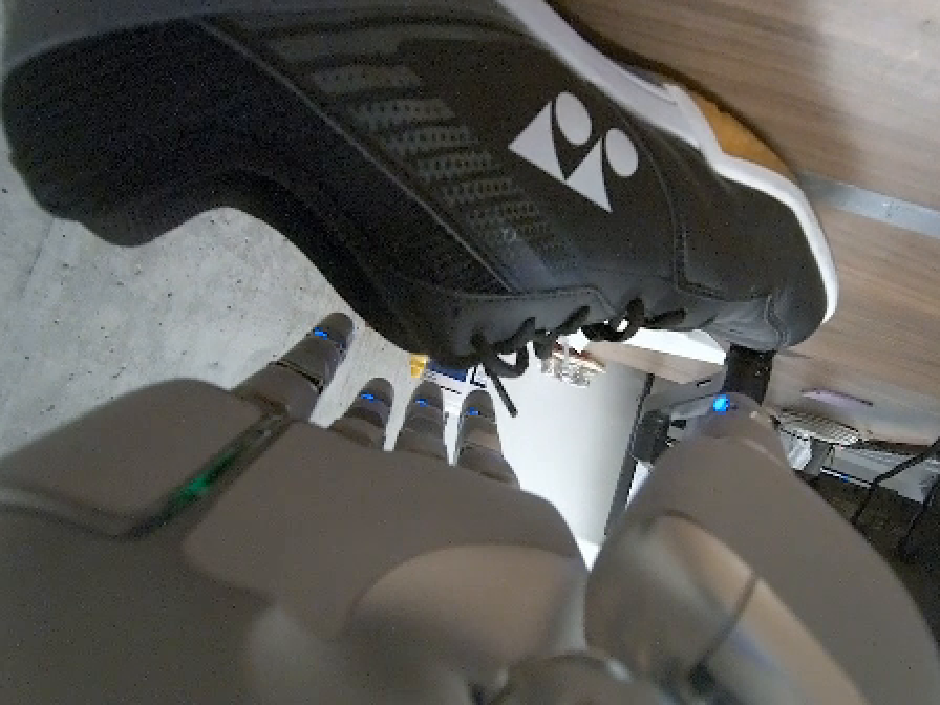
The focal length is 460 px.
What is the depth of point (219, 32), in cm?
8.4
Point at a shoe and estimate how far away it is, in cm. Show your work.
Pixel: (523, 198)
Endpoints: (15, 163), (783, 163)
Span in the image = 783 - 15 = 768 px
Physical span ≈ 21.8 cm
Depth = focal length * physical span / span in the image = 460 * 21.8 / 768 = 13.1 cm
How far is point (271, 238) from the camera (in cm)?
49.7
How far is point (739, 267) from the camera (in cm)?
17.3
